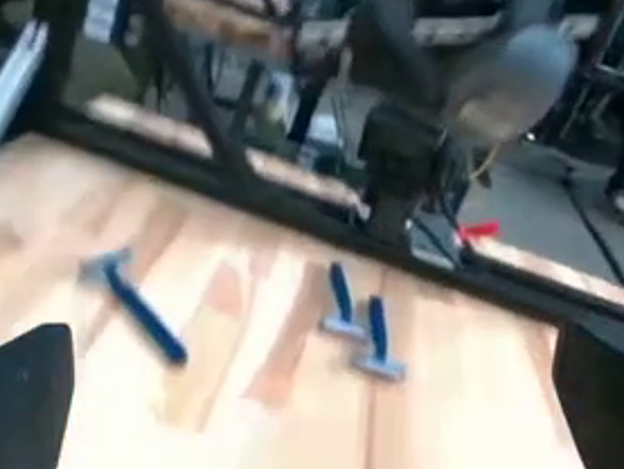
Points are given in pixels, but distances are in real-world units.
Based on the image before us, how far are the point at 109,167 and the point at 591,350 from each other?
2.154 ft

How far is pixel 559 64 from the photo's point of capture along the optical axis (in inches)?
14.49

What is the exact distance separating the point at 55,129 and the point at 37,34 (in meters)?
0.095

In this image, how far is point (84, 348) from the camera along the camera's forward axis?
45.2cm

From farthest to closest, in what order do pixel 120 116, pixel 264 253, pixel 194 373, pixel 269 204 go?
1. pixel 120 116
2. pixel 269 204
3. pixel 264 253
4. pixel 194 373

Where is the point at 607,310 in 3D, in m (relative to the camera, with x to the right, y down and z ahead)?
(0.299, 0.077, 0.767)

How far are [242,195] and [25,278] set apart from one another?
26.8 centimetres

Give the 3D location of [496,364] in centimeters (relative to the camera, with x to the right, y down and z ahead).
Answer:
(15.2, 10.8, 62.1)

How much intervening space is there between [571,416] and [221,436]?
34.3cm

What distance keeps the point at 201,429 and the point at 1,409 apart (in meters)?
0.359

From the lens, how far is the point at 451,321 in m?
0.661

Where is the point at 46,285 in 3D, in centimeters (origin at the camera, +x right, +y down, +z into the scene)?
(-18.5, 3.5, 49.7)

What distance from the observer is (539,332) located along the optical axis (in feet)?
2.314

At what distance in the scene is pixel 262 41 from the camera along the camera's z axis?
1.663 metres

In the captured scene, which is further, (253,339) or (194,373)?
(253,339)

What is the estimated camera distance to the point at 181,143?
790mm

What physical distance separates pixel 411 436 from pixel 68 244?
0.291 meters

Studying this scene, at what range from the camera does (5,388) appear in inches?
3.17

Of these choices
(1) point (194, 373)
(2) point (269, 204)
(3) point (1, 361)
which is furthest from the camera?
(2) point (269, 204)

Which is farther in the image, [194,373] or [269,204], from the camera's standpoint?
[269,204]

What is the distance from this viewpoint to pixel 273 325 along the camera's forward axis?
554 millimetres

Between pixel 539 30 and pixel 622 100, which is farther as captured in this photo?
pixel 622 100

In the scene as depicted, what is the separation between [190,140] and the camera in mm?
801
